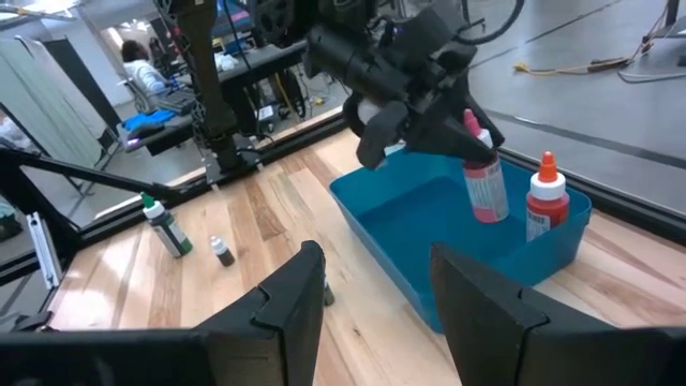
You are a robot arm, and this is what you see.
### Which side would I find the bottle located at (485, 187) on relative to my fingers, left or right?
Should be right.

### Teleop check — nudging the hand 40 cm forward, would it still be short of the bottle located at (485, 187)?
no

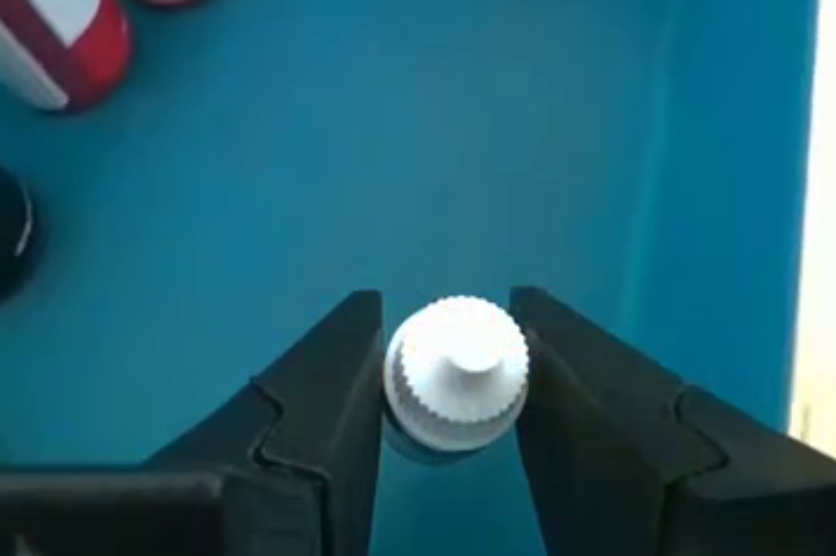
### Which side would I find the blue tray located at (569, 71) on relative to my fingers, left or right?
Should be right.

